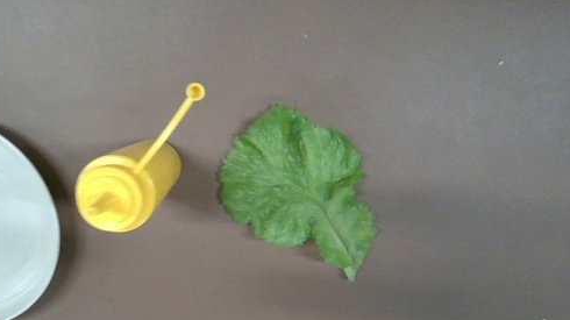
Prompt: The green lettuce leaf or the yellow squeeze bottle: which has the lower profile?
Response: the green lettuce leaf

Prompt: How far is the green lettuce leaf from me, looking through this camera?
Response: 15.4 in

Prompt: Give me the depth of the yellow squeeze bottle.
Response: 10.1 in

